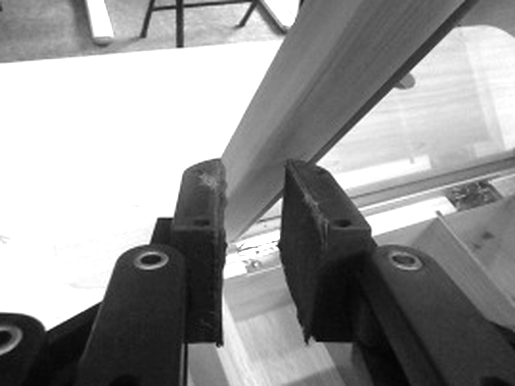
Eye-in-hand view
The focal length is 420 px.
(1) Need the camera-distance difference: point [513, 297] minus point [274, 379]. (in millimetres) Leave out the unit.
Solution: 50
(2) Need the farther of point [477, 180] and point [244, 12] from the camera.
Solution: point [244, 12]
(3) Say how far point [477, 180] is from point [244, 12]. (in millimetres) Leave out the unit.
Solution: 1662
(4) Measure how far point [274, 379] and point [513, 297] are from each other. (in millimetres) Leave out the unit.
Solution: 169
